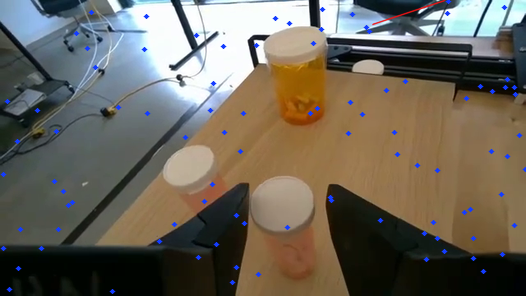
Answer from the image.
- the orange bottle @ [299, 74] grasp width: 1.6 inches
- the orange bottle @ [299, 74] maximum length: 3.0 inches
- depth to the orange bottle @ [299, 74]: 7.5 inches
